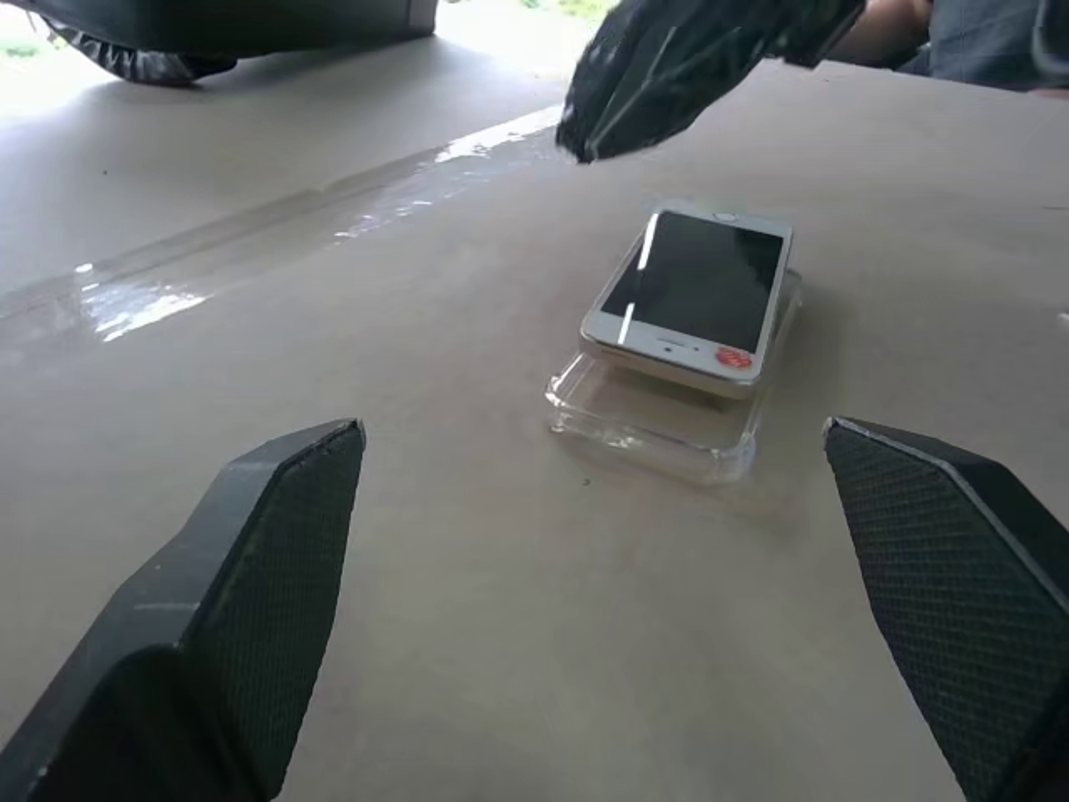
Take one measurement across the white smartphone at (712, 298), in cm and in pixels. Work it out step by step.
Physical span ≈ 5.5 cm
Edge pixels: (619, 272), (773, 315)
Span in pixels = sqrt((773 - 619)^2 + (315 - 272)^2) = 160 px
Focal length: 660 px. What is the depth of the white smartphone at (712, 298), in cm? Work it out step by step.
Distance from the camera = focal length * physical span / span in pixels = 660 * 5.5 / 160 = 22.7 cm
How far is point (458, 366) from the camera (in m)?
0.215
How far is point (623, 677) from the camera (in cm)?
13.2
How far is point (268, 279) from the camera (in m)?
0.251
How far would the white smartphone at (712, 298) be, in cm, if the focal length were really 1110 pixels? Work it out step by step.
Distance from the camera = focal length * physical span / span in pixels = 1110 * 5.5 / 160 = 38.2 cm
